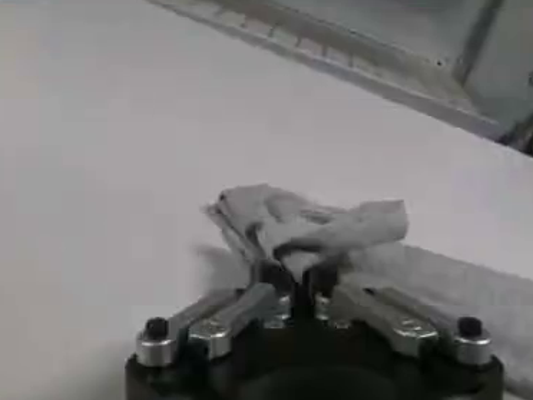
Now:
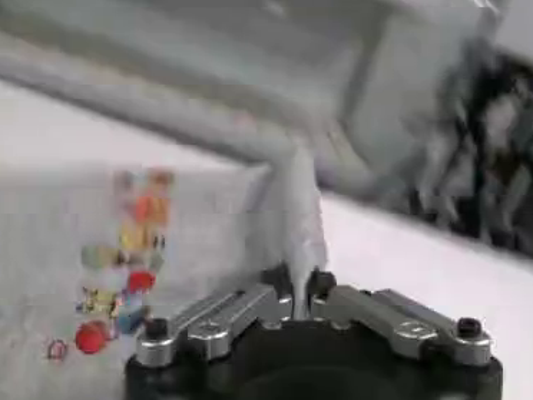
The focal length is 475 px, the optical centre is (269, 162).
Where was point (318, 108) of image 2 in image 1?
[435, 60]
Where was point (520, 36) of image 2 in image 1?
out of view
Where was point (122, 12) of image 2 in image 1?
out of view
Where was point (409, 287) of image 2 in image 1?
out of view
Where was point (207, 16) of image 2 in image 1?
out of view
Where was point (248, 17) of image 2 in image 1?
out of view
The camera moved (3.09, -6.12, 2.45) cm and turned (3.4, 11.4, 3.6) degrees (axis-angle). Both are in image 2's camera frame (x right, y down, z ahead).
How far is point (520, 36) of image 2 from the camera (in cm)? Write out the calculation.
Match in image 1: out of view, so can't triangulate
Depth ≈ 152.9 cm
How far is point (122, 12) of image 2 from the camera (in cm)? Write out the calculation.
Match in image 1: out of view, so can't triangulate
Depth ≈ 116.3 cm
